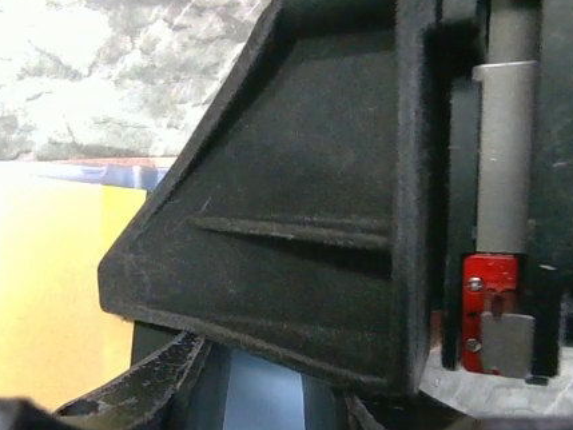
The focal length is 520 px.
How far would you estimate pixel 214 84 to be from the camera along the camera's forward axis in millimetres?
154

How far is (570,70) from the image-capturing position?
2.59 inches

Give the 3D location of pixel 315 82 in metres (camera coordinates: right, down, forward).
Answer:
(0.005, -0.023, 0.092)

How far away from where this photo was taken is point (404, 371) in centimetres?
8.0

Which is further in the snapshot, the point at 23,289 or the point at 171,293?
the point at 23,289

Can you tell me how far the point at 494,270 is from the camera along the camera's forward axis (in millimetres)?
79

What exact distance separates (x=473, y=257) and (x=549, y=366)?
0.061 ft

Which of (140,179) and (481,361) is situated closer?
(481,361)

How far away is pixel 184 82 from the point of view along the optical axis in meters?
0.153

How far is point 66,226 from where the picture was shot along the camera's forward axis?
5.43 inches

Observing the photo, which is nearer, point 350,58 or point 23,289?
point 350,58

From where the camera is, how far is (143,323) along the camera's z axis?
0.400ft

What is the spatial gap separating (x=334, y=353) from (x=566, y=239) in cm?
4.1

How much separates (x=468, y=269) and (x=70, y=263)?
10.3cm

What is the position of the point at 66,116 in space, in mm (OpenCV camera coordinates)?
(-63, -28, 149)

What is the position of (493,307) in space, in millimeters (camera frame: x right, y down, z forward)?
(31, 14, 79)

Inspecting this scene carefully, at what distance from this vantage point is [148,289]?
0.114m

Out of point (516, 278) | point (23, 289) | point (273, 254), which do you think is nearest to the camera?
point (516, 278)

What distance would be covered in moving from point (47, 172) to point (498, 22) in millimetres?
117

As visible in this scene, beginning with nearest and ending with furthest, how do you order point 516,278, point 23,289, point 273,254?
point 516,278
point 273,254
point 23,289

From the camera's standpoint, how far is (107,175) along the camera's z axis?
5.71 inches

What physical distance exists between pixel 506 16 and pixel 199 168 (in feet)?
0.193
